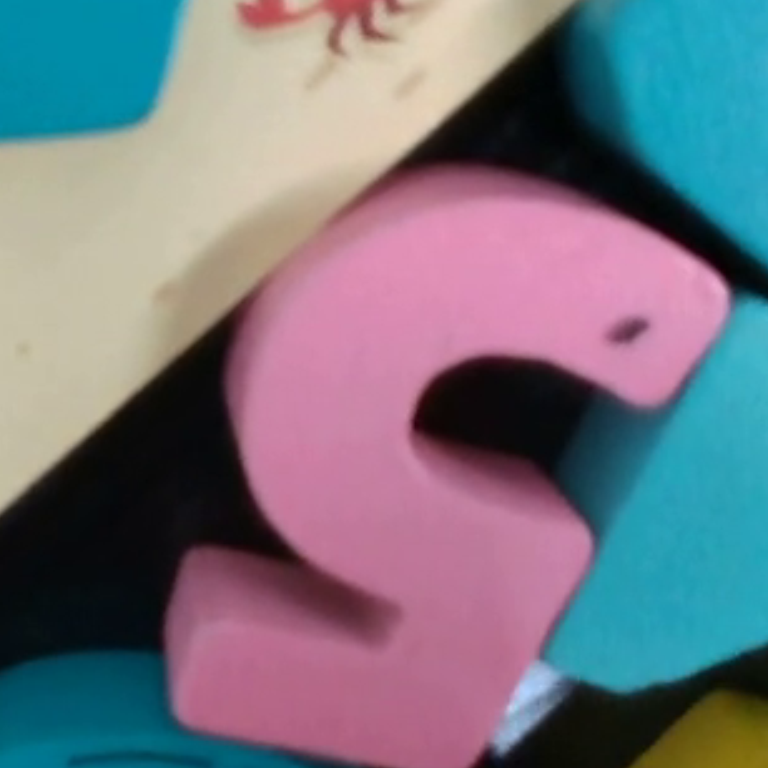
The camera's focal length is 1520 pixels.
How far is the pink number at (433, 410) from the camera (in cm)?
9.4
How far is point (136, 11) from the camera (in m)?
0.08
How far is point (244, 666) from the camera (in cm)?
9.6
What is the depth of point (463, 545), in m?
0.09
